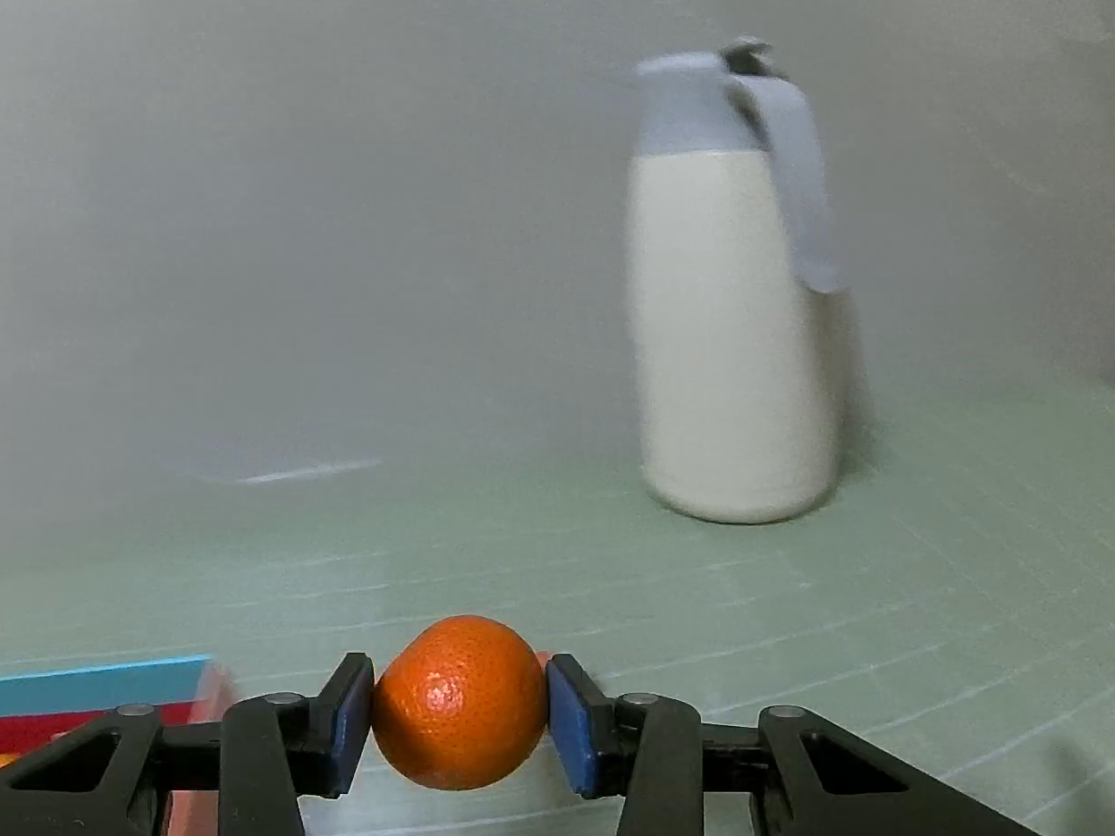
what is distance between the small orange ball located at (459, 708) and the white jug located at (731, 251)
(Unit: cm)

27.7 cm

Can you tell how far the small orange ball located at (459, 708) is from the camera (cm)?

12.8 cm

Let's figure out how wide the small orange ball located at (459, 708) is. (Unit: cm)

3.8 cm

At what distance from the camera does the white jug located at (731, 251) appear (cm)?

30.0 cm

